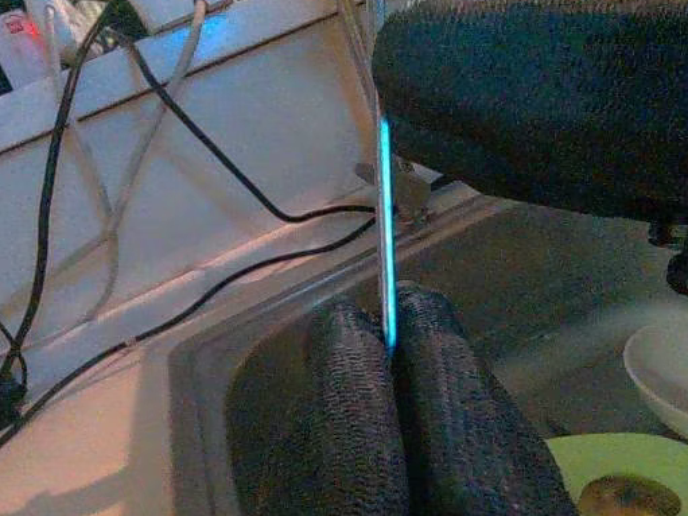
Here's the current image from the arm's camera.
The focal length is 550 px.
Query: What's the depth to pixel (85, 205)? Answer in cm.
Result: Pixel (85, 205) appears at a camera distance of 46.7 cm.
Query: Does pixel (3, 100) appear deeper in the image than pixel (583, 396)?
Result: Nope.
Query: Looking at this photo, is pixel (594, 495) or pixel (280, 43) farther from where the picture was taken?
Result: Comparing how far pixel (594, 495) and pixel (280, 43) are from the camera, the farther is pixel (280, 43).
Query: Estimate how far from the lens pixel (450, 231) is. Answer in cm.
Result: The distance from the camera to pixel (450, 231) is 50.7 cm.
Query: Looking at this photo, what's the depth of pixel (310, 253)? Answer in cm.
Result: Pixel (310, 253) appears at a camera distance of 54.3 cm.
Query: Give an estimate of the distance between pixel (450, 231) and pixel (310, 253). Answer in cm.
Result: Measured point to point, pixel (450, 231) and pixel (310, 253) are 13.9 cm apart.
